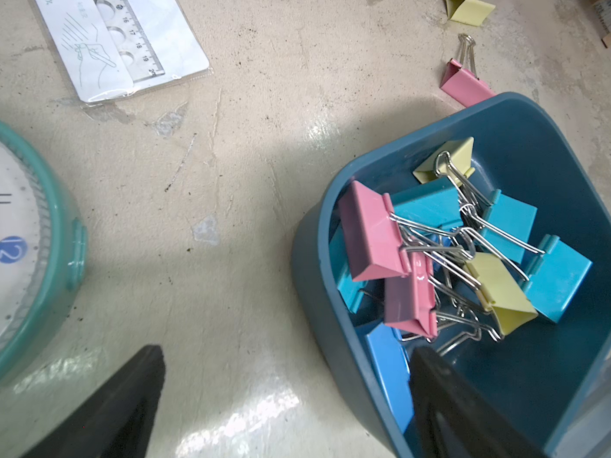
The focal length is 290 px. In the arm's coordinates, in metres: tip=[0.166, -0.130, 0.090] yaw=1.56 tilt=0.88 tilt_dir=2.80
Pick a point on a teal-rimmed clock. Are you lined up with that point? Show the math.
Teal-rimmed clock: pixel (57, 230)
Where the gripper would land if lowered straight down: (246, 341)
Gap right in the picture ≈ -0.086 m
Gap up in the picture ≈ 0.044 m
Picture right, in the arm's axes = (cos(yaw), sin(yaw)) = (cos(1.56), sin(1.56)) = (0.011, 1.000)
Picture up, in the arm's axes = (-sin(yaw), cos(yaw)) = (-1.000, 0.011)
Move = gap right · picture right + gap up · picture up = -0.086 · (0.011, 1.000) + 0.044 · (-1.000, 0.011) = (-0.045, -0.086) m
New position = tip + move = (0.166, -0.130) + (-0.045, -0.086) = (0.121, -0.216) m
Distance to move = √((-0.045)² + (-0.086)²) = 0.097 m
Lined up (within 0.02 m)? 0.097 ≥ 0.02, so no
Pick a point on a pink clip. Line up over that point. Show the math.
Pink clip: pixel (464, 85)
Where the gripper would land if lowered straight down: (246, 341)
Gap right in the picture ≈ 0.196 m
Gap up in the picture ≈ 0.204 m
Picture right, in the arm's axes = (cos(yaw), sin(yaw)) = (cos(1.56), sin(1.56)) = (0.011, 1.000)
Picture up, in the arm's axes = (-sin(yaw), cos(yaw)) = (-1.000, 0.011)
Move = gap right · picture right + gap up · picture up = 0.196 · (0.011, 1.000) + 0.204 · (-1.000, 0.011) = (-0.202, 0.198) m
New position = tip + move = (0.166, -0.130) + (-0.202, 0.198) = (-0.036, 0.068) m
Distance to move = √((-0.202)² + 0.198²) = 0.283 m
Lined up before the move (within 0.02 m)? 0.283 ≥ 0.02, so no
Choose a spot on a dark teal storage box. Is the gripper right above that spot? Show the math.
Dark teal storage box: pixel (531, 139)
Where the gripper would land if lowered straight down: (246, 341)
Gap right in the picture ≈ 0.218 m
Gap up in the picture ≈ 0.137 m
Picture right, in the arm's axes = (cos(yaw), sin(yaw)) = (cos(1.56), sin(1.56)) = (0.011, 1.000)
Picture up, in the arm's axes = (-sin(yaw), cos(yaw)) = (-1.000, 0.011)
Move = gap right · picture right + gap up · picture up = 0.218 · (0.011, 1.000) + 0.137 · (-1.000, 0.011) = (-0.135, 0.220) m
New position = tip + move = (0.166, -0.130) + (-0.135, 0.220) = (0.031, 0.090) m
Distance to move = √((-0.135)² + 0.220²) = 0.258 m
Lined up (within 0.02 m)? 0.258 ≥ 0.02, so no
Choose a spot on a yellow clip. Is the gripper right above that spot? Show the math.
Yellow clip: pixel (468, 10)
Where the gripper would land if lowered straight down: (246, 341)
Gap right in the picture ≈ 0.224 m
Gap up in the picture ≈ 0.304 m
Picture right, in the arm's axes = (cos(yaw), sin(yaw)) = (cos(1.56), sin(1.56)) = (0.011, 1.000)
Picture up, in the arm's axes = (-sin(yaw), cos(yaw)) = (-1.000, 0.011)
Move = gap right · picture right + gap up · picture up = 0.224 · (0.011, 1.000) + 0.304 · (-1.000, 0.011) = (-0.302, 0.227) m
New position = tip + move = (0.166, -0.130) + (-0.302, 0.227) = (-0.136, 0.097) m
Distance to move = √((-0.302)² + 0.227²) = 0.378 m
Lined up (within 0.02 m)? 0.378 ≥ 0.02, so no
